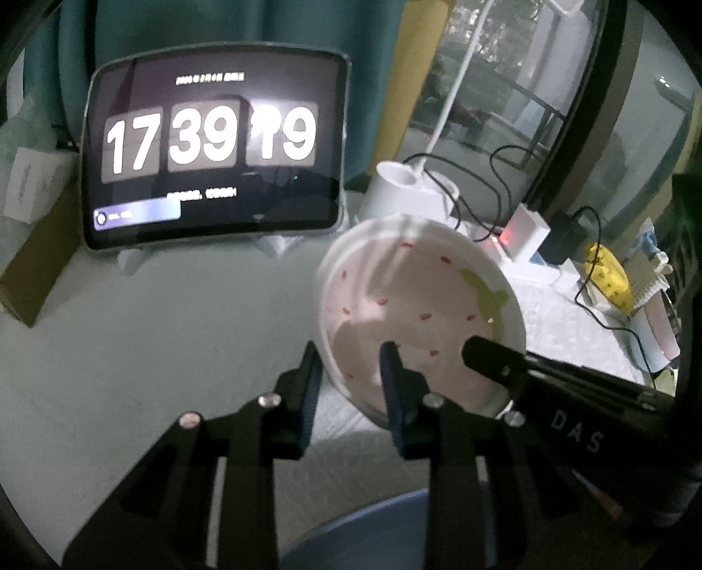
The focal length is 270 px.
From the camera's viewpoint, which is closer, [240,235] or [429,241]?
[429,241]

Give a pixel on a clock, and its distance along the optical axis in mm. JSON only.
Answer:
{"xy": [215, 148], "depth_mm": 177}

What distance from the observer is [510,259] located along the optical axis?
0.894 feet

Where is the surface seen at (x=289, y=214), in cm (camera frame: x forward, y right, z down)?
(22.2, -5.1, -5.9)

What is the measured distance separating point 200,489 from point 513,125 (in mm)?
544

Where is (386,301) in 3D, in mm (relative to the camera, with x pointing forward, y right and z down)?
(172, 24, 12)

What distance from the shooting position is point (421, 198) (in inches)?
9.08

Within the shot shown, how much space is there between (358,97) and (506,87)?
0.291 metres

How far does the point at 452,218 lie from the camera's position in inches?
12.90

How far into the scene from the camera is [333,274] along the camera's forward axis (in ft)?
0.437

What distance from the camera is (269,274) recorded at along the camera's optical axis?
210 mm

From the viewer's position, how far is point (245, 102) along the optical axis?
0.171m

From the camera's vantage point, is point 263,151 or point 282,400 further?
point 263,151

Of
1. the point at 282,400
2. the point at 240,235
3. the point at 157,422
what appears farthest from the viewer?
the point at 240,235

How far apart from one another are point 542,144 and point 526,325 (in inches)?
14.54

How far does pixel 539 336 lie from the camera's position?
9.22 inches

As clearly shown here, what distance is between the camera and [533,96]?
11.41 inches

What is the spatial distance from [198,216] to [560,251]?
41.4 cm
